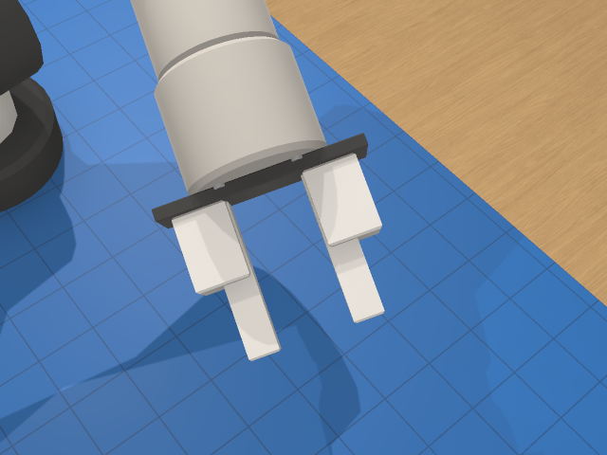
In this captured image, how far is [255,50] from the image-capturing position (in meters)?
0.31

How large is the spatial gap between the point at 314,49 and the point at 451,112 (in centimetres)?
34.9

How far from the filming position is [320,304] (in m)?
0.47

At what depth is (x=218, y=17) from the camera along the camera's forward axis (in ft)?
1.03

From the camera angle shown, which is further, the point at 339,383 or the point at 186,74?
the point at 339,383

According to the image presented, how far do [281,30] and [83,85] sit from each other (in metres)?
0.15

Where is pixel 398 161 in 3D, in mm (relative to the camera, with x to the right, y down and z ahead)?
(65, -45, 533)

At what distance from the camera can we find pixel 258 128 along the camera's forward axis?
0.30 m

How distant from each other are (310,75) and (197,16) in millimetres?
268

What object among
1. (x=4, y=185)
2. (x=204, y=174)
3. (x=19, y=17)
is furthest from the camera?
(x=4, y=185)

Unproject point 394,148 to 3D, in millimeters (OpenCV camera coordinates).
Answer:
(62, -55, 540)

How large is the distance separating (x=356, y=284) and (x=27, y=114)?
0.28 metres

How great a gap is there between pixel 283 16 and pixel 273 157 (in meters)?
1.61

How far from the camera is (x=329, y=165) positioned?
1.061 feet

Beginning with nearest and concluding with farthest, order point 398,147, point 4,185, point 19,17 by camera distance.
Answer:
point 19,17
point 4,185
point 398,147

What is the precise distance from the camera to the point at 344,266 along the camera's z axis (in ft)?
1.06

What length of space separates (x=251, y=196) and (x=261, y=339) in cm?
6.3

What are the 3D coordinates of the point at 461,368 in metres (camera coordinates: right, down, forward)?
(0.090, 0.081, 0.448)

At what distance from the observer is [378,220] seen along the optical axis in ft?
1.05

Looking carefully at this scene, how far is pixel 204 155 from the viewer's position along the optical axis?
0.31 metres

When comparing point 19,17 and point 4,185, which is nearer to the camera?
point 19,17

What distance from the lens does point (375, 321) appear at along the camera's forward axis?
0.46 meters
